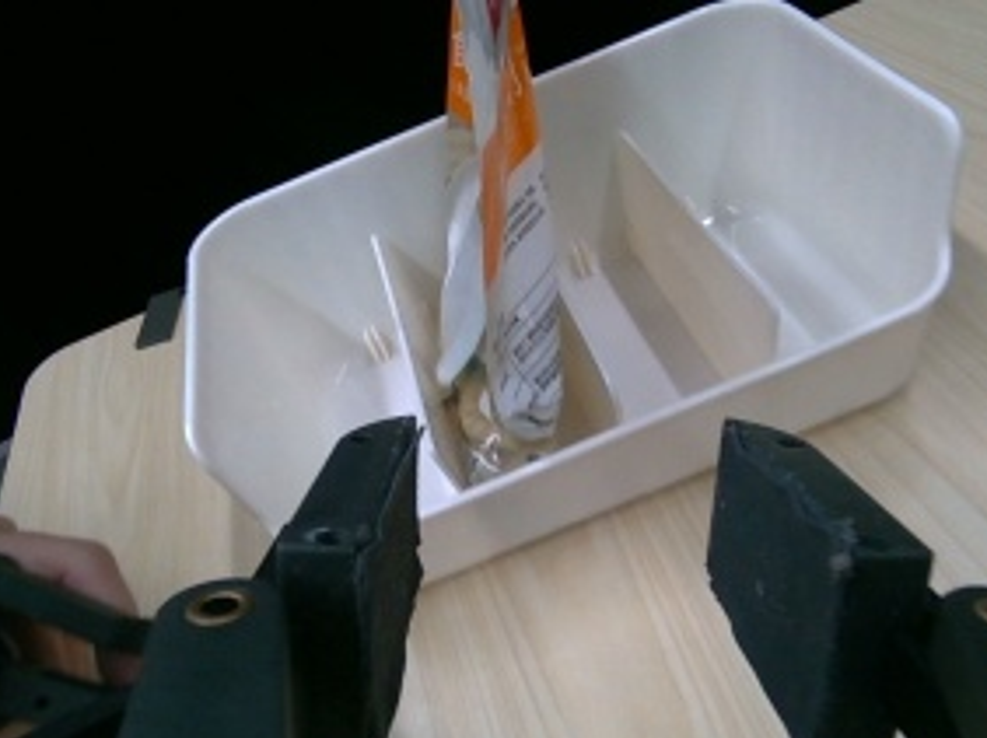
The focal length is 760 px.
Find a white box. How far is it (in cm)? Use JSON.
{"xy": [754, 159], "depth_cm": 31.6}
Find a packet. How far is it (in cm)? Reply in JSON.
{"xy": [502, 285], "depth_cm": 21.5}
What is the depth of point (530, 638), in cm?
24.6
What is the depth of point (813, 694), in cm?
7.7
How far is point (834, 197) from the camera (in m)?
0.28
